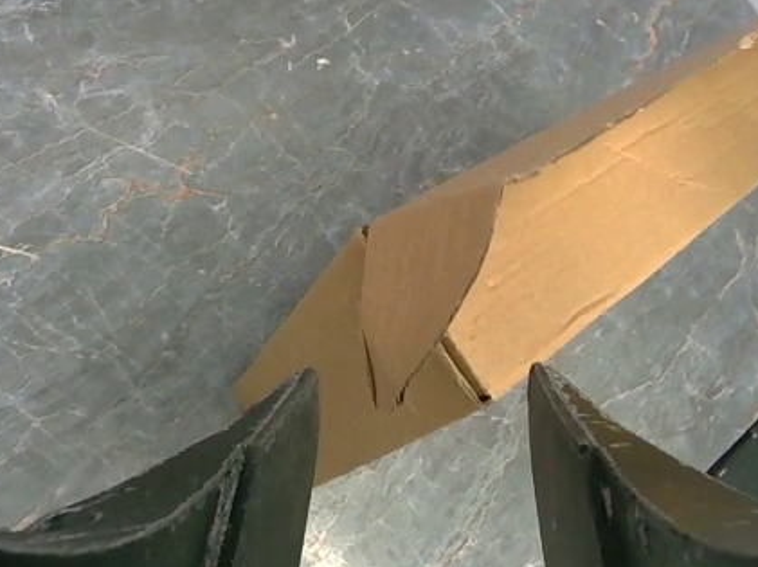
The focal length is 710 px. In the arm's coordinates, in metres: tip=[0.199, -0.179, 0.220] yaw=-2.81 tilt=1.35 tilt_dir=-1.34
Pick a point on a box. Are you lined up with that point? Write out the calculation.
Box: pixel (461, 290)
Spot straight below the gripper: (238, 512)
Gap right in the picture ~ 0.009 m
Gap up in the picture ~ 0.021 m
Picture right, in the arm's axes = (cos(yaw), sin(yaw)) = (cos(-2.81), sin(-2.81)) = (-0.946, -0.326)
Picture up, in the arm's axes = (-sin(yaw), cos(yaw)) = (0.326, -0.946)
Move = gap right * picture right + gap up * picture up = 0.009 * (-0.946, -0.326) + 0.021 * (0.326, -0.946) = (-0.002, -0.023) m
New position = tip + move = (0.199, -0.179) + (-0.002, -0.023) = (0.197, -0.202) m
Distance to move = sqrt((-0.002)**2 + (-0.023)**2) = 0.023 m
Lined up (within 0.02 m)? 0.023 >= 0.02, so no
